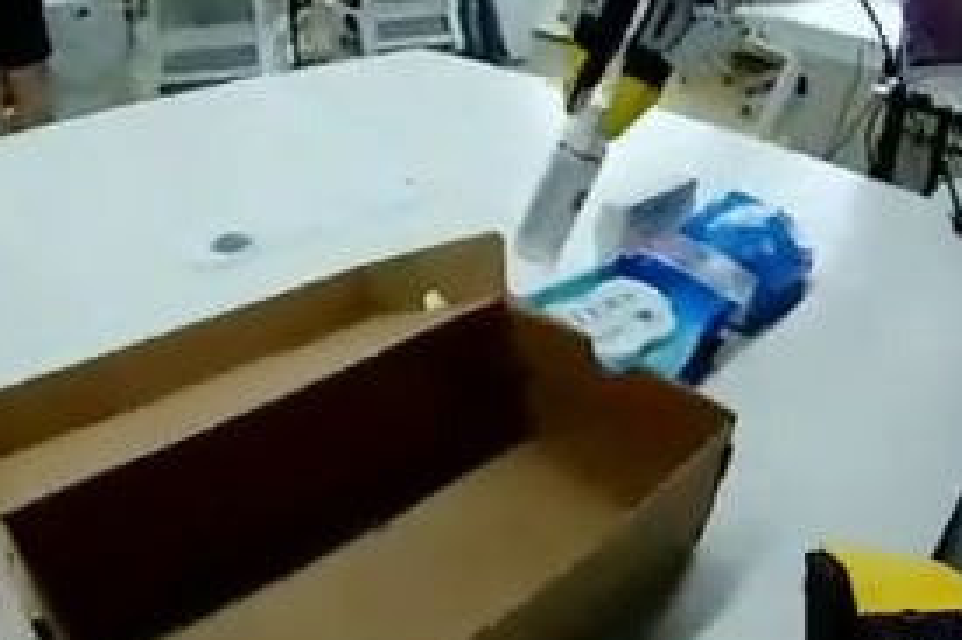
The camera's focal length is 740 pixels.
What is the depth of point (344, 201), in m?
0.77
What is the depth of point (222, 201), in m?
0.78
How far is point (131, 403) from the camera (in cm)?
43.6
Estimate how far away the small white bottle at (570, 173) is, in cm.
50.7
